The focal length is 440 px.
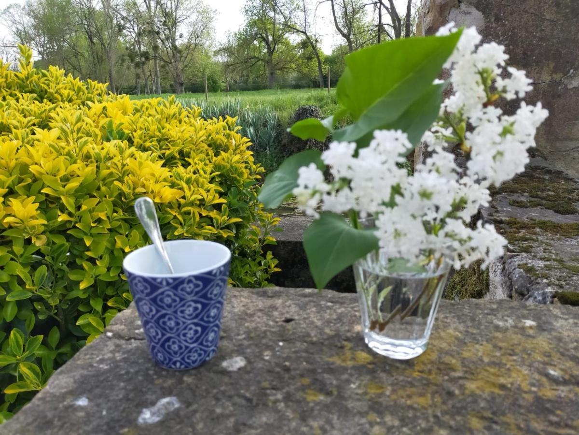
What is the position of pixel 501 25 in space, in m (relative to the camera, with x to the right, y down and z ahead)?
(1.14, -1.03, 2.35)

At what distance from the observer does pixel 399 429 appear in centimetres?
67

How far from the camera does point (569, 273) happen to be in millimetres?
1238

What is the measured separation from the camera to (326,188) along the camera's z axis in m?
0.58

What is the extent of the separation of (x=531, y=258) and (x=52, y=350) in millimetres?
1504

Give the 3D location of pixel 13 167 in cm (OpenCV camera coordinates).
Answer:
(-84, -15, 133)

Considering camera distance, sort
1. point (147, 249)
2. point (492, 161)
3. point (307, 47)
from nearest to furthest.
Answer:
point (492, 161) → point (147, 249) → point (307, 47)

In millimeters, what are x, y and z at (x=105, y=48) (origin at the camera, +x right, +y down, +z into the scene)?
(-8388, -7706, 19891)

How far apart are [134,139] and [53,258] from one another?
2.16ft

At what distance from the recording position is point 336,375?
79 cm

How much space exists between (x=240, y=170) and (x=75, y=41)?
983 inches

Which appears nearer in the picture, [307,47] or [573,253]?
[573,253]

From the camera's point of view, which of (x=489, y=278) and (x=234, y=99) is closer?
(x=489, y=278)

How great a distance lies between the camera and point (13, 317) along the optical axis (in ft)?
4.19

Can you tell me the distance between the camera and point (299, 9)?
18.2m

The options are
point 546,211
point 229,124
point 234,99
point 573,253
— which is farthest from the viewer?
point 234,99

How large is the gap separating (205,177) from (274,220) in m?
0.58

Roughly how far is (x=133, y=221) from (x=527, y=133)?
1202 mm

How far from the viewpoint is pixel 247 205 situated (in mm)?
1968

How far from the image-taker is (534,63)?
92.1 inches

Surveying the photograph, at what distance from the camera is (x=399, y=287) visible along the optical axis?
757 millimetres

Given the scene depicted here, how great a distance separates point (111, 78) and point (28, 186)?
1959 cm

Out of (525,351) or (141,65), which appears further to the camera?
(141,65)
